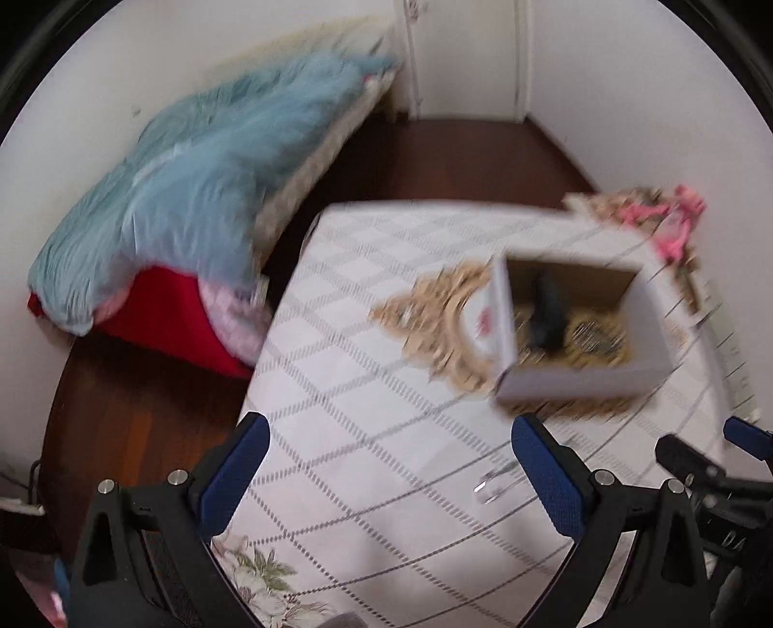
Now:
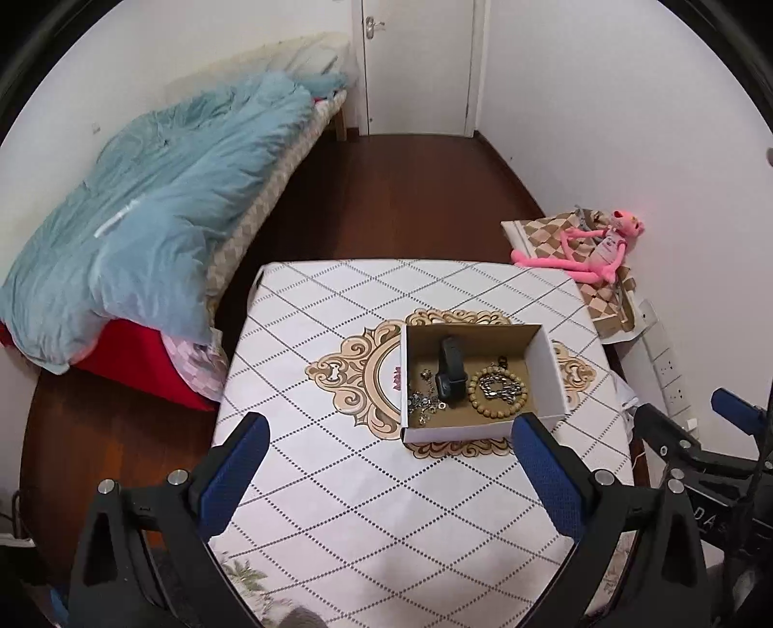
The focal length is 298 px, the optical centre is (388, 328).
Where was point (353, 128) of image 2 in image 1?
[403, 111]
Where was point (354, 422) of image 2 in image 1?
[429, 375]
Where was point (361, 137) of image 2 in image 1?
[410, 122]
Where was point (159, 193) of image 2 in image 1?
[206, 141]
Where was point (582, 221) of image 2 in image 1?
[643, 199]
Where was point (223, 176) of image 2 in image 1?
[274, 131]
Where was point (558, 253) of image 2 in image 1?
hidden
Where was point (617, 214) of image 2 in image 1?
[678, 190]
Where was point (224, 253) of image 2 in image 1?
[275, 204]
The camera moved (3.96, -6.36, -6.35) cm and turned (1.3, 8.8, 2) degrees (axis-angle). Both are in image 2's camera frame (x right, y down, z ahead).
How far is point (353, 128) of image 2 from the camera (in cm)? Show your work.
Match in image 1: (403, 111)
Lens distortion: too large to triangulate
Depth: about 200.3 cm
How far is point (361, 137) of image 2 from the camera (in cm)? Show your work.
Match in image 1: (410, 122)
Lens distortion: too large to triangulate
Depth: about 202.9 cm
